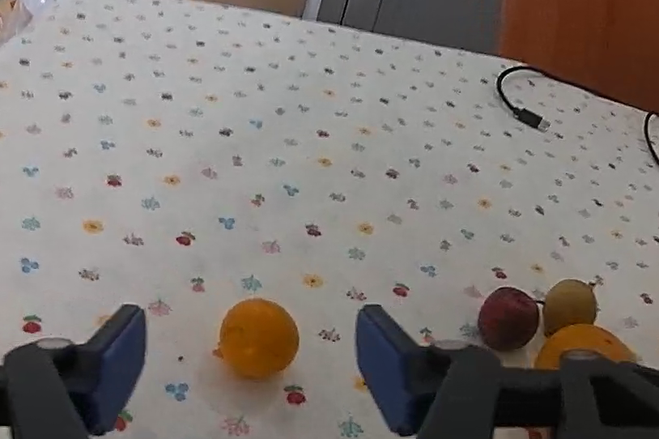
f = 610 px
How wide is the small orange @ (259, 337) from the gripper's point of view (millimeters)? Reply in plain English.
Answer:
That'd be about 26 mm.
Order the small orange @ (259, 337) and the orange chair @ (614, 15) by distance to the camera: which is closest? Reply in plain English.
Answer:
The small orange is nearer the lens.
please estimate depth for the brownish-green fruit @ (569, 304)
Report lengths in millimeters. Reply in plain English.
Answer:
About 222 mm from the camera.
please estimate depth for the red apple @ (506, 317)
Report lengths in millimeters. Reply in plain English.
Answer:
Estimated at 214 mm.
